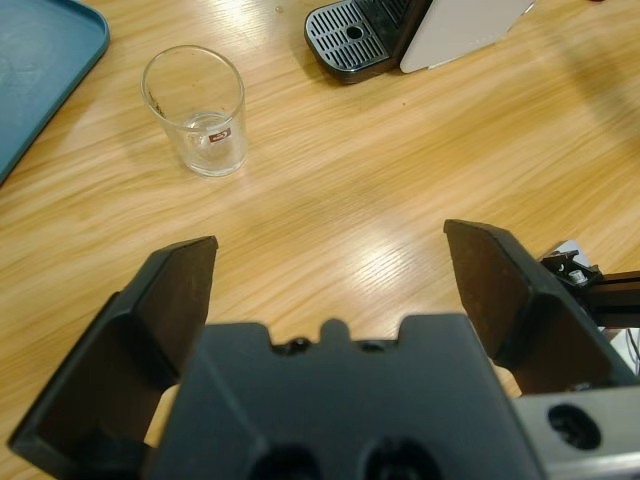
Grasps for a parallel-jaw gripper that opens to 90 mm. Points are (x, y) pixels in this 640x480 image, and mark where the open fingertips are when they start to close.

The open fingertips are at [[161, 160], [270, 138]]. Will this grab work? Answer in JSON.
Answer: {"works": false, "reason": "slips"}

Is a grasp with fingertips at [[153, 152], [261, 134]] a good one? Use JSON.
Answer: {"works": false, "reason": "slips"}

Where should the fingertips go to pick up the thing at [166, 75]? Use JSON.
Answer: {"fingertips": [[141, 114], [252, 93]]}

